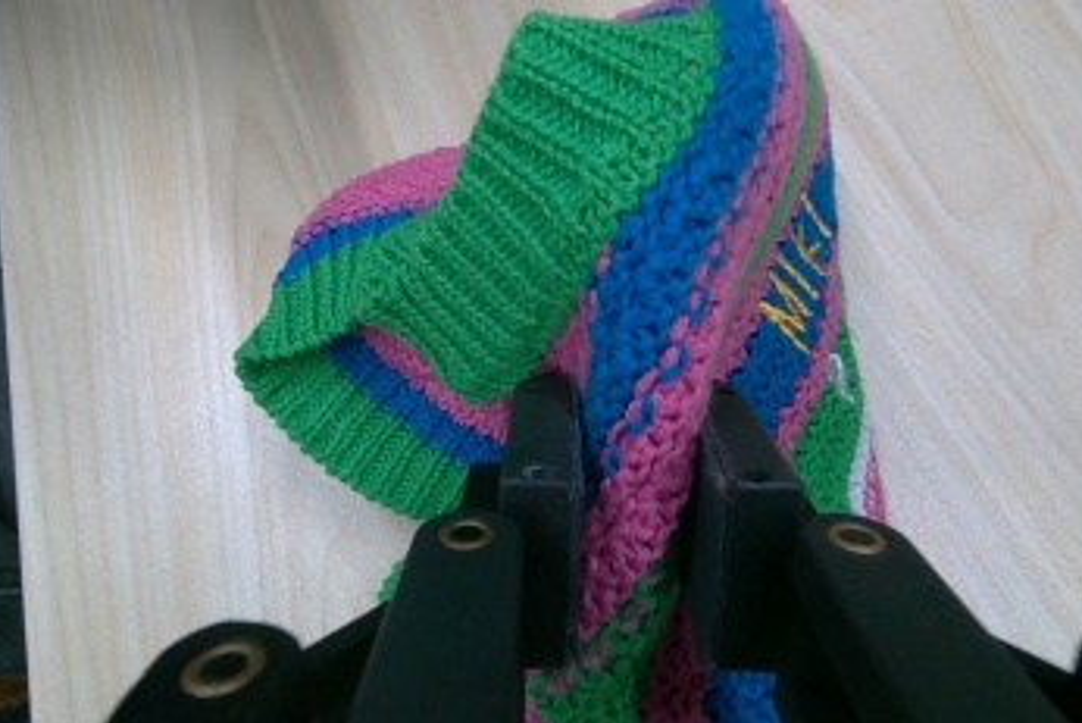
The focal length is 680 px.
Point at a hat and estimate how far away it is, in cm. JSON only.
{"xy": [601, 245], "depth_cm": 8.3}
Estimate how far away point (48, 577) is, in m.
0.147
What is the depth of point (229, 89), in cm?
19.4
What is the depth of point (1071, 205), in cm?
16.5
